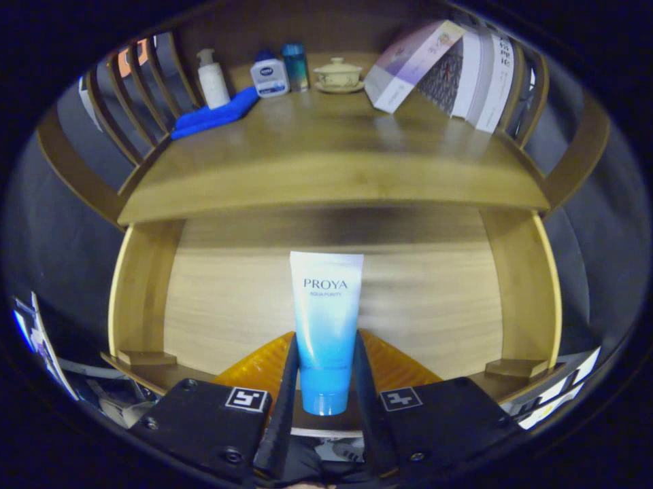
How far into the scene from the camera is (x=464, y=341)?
0.191 metres

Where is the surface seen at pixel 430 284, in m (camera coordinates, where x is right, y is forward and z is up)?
(0.121, 0.229, -0.053)

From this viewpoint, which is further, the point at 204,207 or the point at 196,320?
the point at 196,320

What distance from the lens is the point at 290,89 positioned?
317 millimetres

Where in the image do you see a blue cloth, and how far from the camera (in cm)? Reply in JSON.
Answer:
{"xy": [215, 115], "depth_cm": 25.6}

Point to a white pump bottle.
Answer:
(212, 79)

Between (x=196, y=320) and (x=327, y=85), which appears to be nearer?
(x=196, y=320)

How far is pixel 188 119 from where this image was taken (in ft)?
0.828

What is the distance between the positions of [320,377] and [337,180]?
0.175 meters

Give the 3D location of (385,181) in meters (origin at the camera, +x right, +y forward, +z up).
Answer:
(0.050, 0.177, 0.062)

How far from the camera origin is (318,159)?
7.80 inches

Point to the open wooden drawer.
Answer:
(139, 298)

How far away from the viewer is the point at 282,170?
19.6 cm

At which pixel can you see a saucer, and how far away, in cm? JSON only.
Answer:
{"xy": [339, 89], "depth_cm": 27.9}

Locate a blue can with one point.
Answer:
(296,65)

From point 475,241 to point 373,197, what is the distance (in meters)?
0.184

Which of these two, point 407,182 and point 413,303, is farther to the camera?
point 413,303

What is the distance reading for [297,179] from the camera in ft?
0.614

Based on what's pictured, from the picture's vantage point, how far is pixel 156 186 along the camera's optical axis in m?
0.218

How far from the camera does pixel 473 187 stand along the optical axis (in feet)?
0.547

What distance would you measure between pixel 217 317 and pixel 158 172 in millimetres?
259

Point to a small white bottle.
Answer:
[269,75]

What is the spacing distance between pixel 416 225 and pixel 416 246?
34 mm
